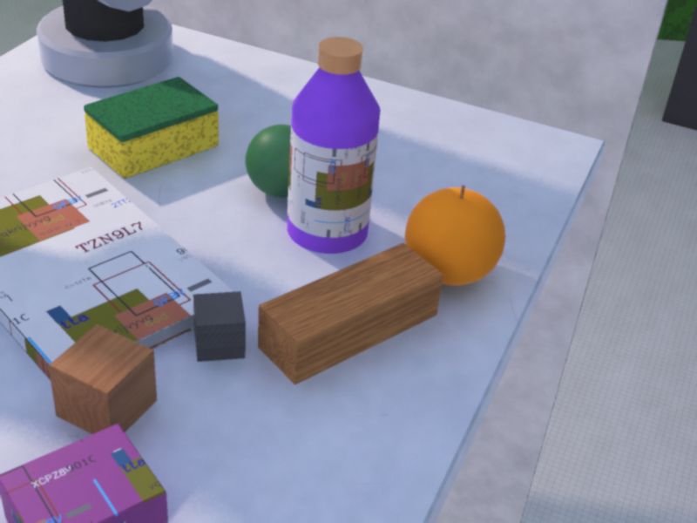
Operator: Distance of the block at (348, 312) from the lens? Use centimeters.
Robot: about 63.4 cm
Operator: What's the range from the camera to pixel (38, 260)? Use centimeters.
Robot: about 68.9 cm
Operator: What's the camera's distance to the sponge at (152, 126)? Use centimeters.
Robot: about 78.8 cm
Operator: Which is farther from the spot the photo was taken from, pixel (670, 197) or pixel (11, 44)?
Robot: pixel (11, 44)
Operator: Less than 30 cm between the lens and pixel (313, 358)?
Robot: no
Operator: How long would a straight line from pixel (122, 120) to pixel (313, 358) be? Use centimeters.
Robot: about 28.4 cm
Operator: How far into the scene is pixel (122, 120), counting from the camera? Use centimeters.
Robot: about 79.1 cm
